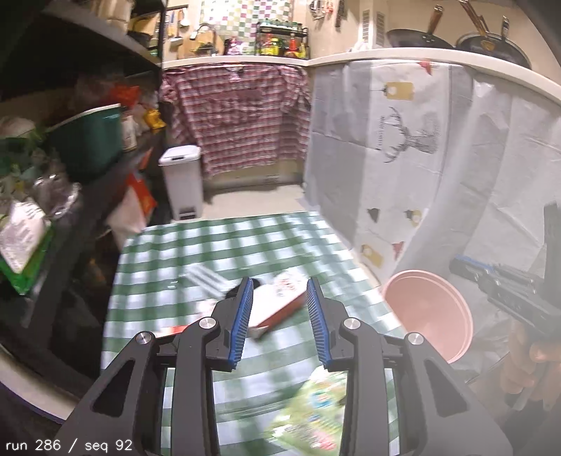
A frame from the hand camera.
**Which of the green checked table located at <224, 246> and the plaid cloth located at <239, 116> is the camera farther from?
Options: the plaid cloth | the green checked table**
the plaid cloth

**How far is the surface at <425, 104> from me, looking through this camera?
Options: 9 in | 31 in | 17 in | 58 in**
17 in

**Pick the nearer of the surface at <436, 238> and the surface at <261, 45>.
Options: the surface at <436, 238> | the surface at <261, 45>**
the surface at <436, 238>

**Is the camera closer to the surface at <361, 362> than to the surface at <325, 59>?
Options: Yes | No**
Yes

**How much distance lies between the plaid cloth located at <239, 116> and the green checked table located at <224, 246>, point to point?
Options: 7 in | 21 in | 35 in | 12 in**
35 in

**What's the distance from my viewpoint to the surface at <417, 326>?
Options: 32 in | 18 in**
18 in

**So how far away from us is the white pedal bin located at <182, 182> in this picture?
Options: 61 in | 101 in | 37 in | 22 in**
37 in

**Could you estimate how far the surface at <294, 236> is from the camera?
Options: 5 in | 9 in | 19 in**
19 in

